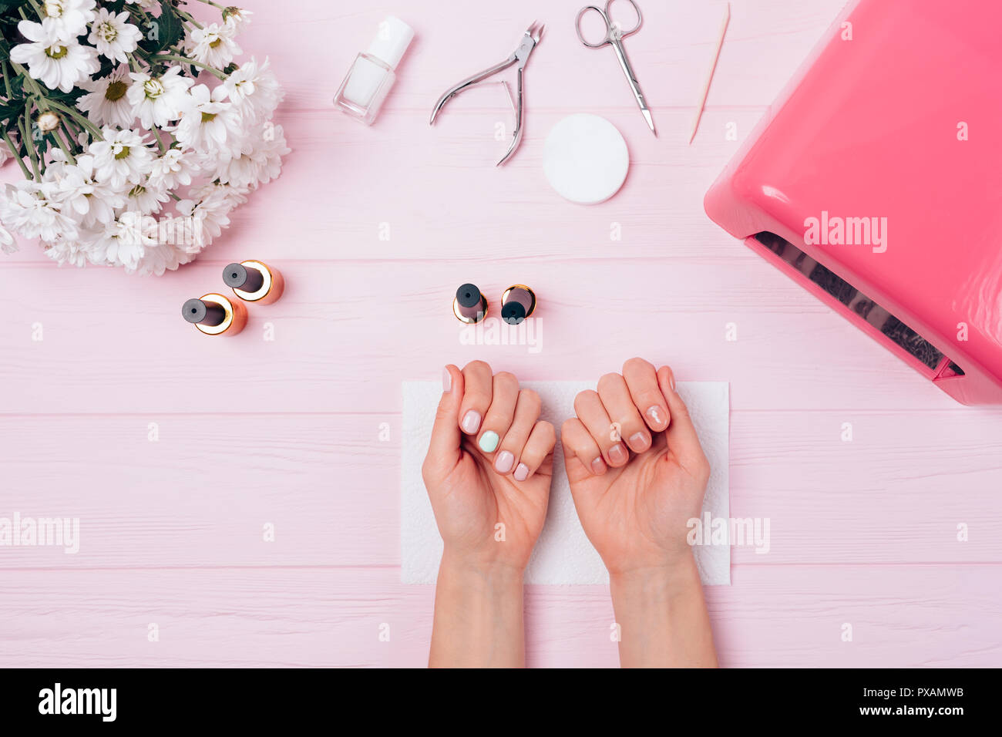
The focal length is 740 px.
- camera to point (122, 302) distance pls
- 496 millimeters.
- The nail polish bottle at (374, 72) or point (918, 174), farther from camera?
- The nail polish bottle at (374, 72) sits farther back.
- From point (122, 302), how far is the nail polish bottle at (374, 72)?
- It's about 226 millimeters.
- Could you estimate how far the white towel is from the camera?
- I'd say 499 millimeters.
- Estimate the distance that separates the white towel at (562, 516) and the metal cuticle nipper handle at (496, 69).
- ~296 millimeters
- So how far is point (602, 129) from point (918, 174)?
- My estimate is 190 millimeters.
